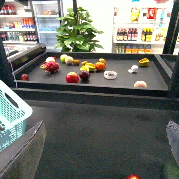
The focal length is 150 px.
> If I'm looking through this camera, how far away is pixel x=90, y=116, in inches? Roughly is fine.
~31 in
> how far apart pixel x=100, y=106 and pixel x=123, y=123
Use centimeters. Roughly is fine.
~17 cm
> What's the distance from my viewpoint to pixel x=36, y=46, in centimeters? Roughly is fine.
~152 cm
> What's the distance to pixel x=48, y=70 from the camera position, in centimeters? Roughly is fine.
~126 cm
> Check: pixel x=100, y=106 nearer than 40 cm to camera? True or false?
false
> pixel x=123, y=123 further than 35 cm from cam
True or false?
true
